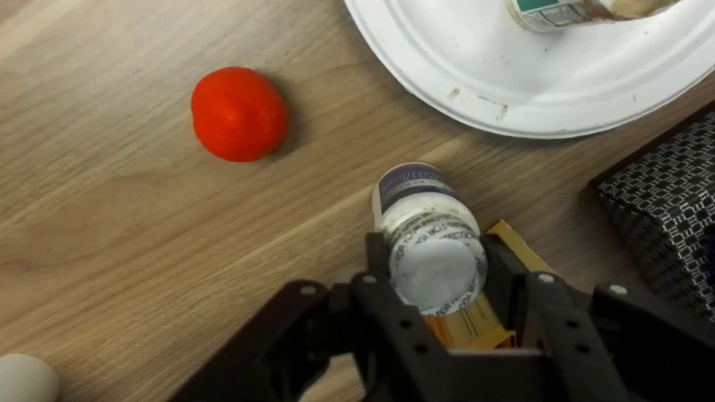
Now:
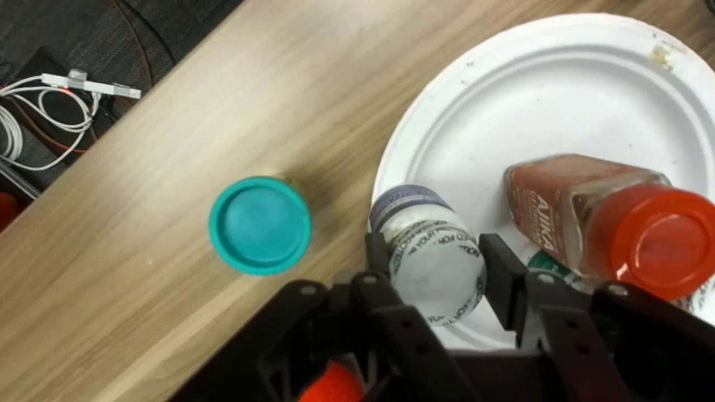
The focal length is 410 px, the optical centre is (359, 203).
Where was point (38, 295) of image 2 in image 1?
out of view
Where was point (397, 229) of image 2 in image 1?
moved
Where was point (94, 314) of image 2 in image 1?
out of view
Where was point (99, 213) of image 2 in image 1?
out of view
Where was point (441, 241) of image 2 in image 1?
moved
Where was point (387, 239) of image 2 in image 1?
moved
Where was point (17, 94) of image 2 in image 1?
out of view
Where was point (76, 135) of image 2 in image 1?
out of view
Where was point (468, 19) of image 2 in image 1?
out of view
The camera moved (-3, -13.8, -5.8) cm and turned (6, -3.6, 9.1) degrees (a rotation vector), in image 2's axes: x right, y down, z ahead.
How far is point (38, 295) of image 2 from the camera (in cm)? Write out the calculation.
Same point in image 1: out of view, so can't triangulate
Depth ≈ 26.8 cm
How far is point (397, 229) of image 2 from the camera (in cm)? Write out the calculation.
Same point in image 1: it moved, so can't triangulate
Depth ≈ 16.9 cm
